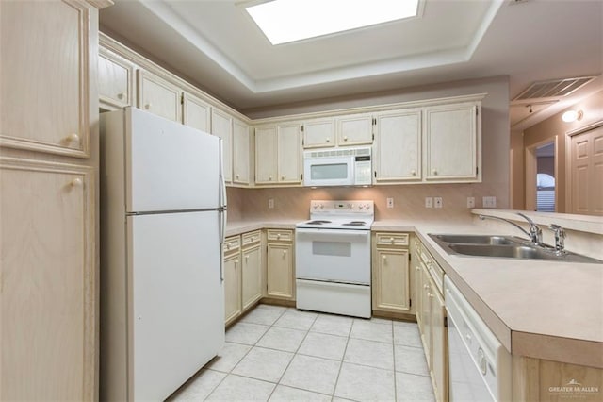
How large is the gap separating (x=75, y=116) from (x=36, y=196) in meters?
0.40

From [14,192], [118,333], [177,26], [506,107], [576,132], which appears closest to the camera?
[14,192]

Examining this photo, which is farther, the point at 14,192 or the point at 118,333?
the point at 118,333

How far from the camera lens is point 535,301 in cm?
73

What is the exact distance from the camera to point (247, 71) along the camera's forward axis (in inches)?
117

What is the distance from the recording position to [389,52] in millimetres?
2607

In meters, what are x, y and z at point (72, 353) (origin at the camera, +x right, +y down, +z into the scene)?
(-1.04, 0.69, 1.21)

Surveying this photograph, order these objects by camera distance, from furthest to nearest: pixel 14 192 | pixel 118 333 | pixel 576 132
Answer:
pixel 576 132, pixel 118 333, pixel 14 192

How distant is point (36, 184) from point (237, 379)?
156cm

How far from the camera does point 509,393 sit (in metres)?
0.60

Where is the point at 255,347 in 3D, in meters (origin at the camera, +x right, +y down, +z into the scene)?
(-0.37, 1.18, 2.14)

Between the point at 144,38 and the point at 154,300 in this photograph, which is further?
the point at 144,38

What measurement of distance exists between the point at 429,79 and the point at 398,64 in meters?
0.45

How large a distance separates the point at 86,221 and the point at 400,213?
2868 mm

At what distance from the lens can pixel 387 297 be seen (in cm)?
261

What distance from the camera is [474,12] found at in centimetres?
205

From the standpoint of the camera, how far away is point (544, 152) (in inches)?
297

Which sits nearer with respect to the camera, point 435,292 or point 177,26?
point 435,292

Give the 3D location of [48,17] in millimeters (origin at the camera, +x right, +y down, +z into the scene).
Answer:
(-1078, -781, 1139)

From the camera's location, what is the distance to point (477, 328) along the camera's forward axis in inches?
30.3

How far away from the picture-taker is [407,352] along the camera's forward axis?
6.77ft

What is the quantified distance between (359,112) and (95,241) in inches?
103

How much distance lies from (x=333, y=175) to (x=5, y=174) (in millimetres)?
2499
